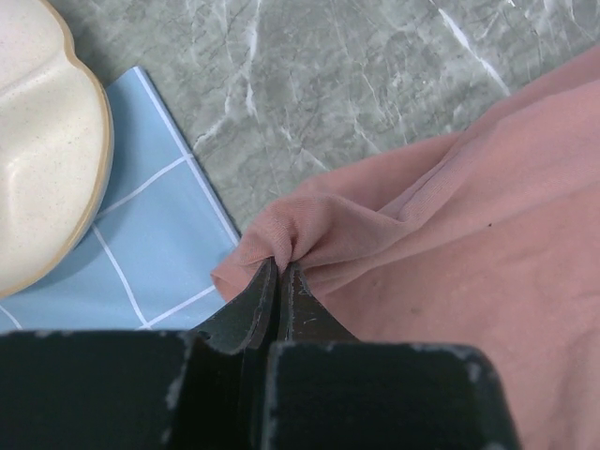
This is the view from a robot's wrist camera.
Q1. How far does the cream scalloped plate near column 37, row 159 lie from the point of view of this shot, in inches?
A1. 9.5in

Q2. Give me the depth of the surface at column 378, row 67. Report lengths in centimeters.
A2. 24.2cm

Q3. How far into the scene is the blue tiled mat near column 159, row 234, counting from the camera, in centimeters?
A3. 24.4cm

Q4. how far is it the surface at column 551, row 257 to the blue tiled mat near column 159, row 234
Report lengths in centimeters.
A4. 25.3cm

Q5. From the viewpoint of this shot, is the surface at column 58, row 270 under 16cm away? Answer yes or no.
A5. No

